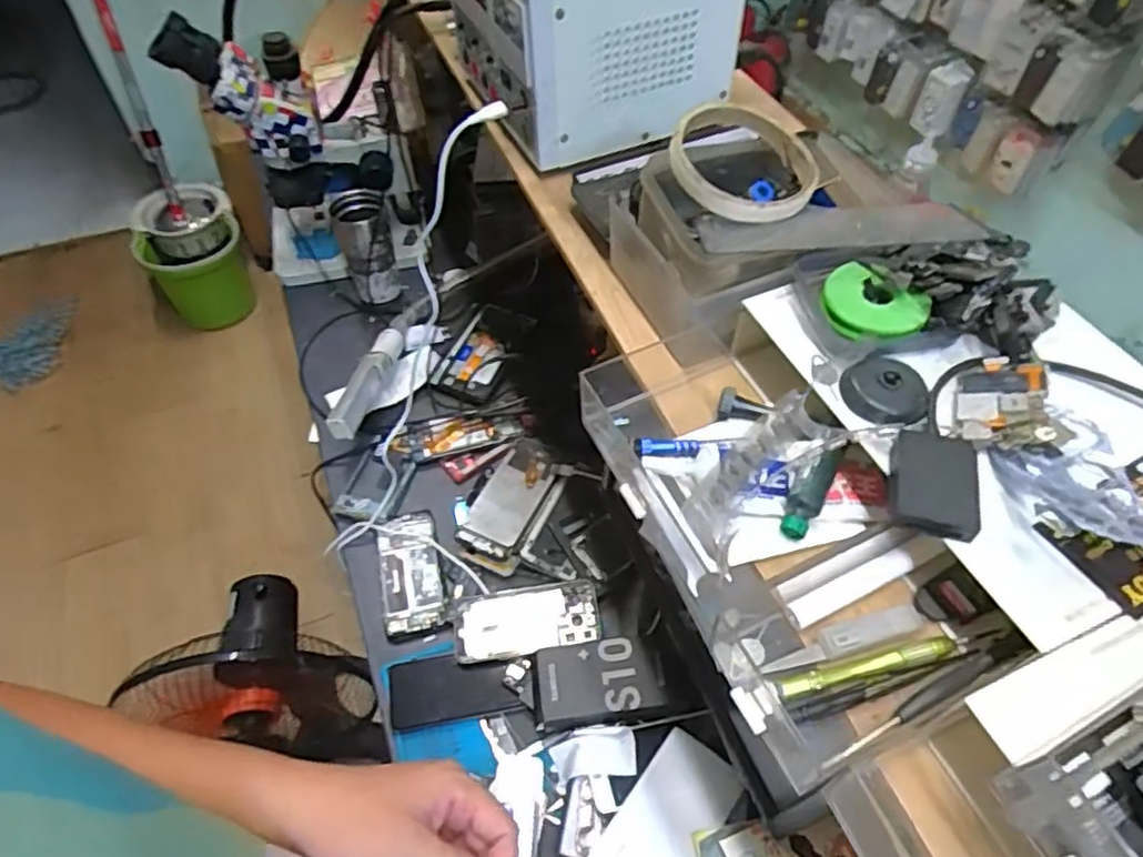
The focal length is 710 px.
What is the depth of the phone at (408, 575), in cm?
84.1
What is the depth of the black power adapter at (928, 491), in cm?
33.0
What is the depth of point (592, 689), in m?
0.71
